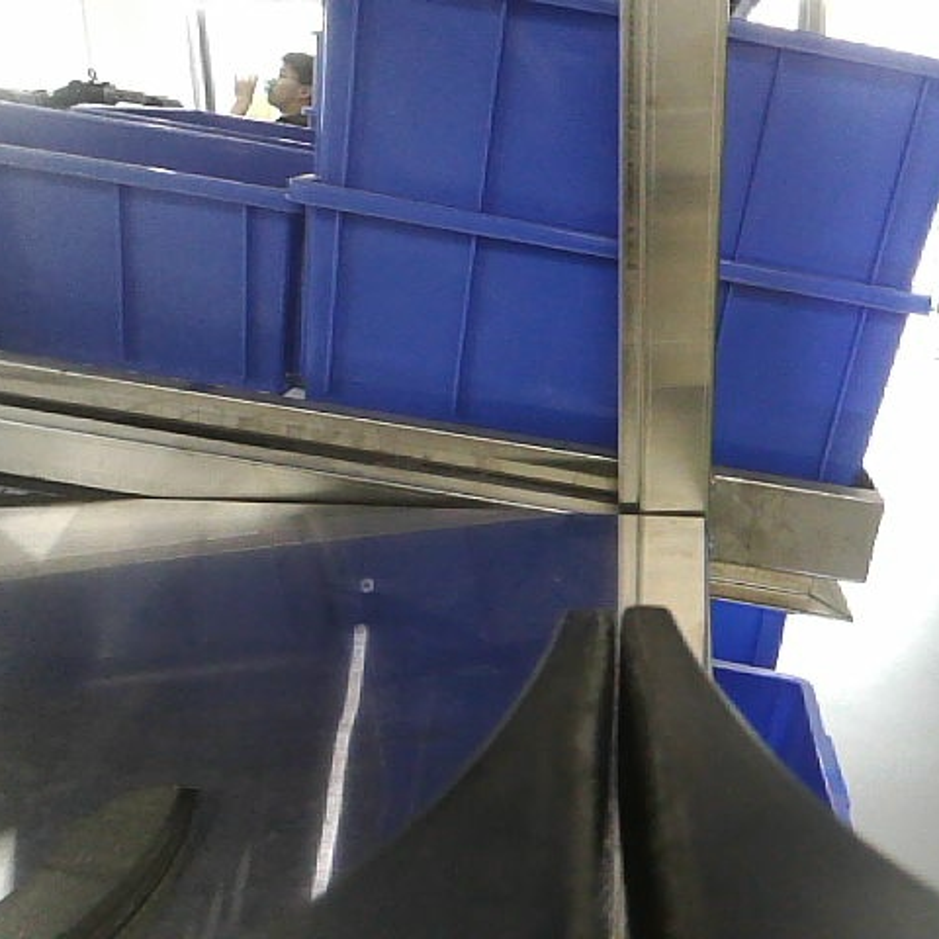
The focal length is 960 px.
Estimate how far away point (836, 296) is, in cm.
71.5
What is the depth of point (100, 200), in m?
0.763
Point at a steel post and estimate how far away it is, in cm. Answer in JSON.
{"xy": [671, 294], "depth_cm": 63.9}
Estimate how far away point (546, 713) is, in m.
0.090
